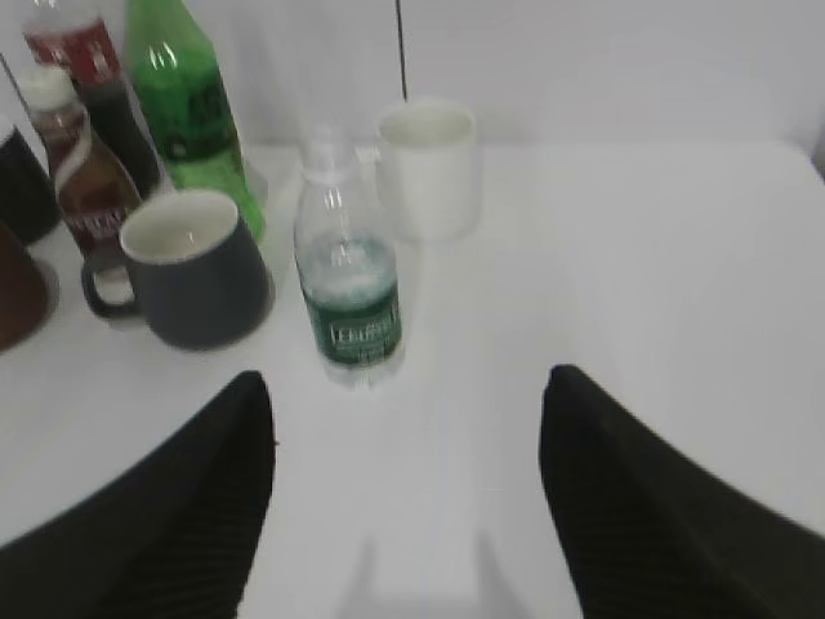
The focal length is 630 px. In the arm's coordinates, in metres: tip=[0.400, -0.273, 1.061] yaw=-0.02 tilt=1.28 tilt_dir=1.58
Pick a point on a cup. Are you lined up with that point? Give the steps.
Cup: pixel (170, 237)
Going straight down, the gripper lands: below the picture
Gap right in the picture ≈ -0.180 m
Gap up in the picture ≈ 0.288 m
Picture right, in the arm's axes = (cos(yaw), sin(yaw)) = (cos(-0.02), sin(-0.02)) = (1.000, -0.020)
Picture up, in the arm's axes = (-sin(yaw), cos(yaw)) = (0.020, 1.000)
Move = gap right × picture right + gap up × picture up = -0.180 × (1.000, -0.020) + 0.288 × (0.020, 1.000) = (-0.174, 0.292) m
New position = tip + move = (0.400, -0.273) + (-0.174, 0.292) = (0.226, 0.019) m
Distance to move = √((-0.174)² + 0.292²) = 0.340 m
Lined up (within 0.02 m)? 0.340 ≥ 0.02, so no
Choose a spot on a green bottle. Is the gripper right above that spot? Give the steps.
Green bottle: pixel (170, 54)
Going straight down, the gripper lands: below the picture
Gap right in the picture ≈ -0.157 m
Gap up in the picture ≈ 0.344 m
Picture right, in the arm's axes = (cos(yaw), sin(yaw)) = (cos(-0.02), sin(-0.02)) = (1.000, -0.020)
Picture up, in the arm's axes = (-sin(yaw), cos(yaw)) = (0.020, 1.000)
Move = gap right × picture right + gap up × picture up = -0.157 × (1.000, -0.020) + 0.344 × (0.020, 1.000) = (-0.150, 0.347) m
New position = tip + move = (0.400, -0.273) + (-0.150, 0.347) = (0.250, 0.074) m
Distance to move = √((-0.150)² + 0.347²) = 0.378 m
Lined up (within 0.02 m)? 0.378 ≥ 0.02, so no
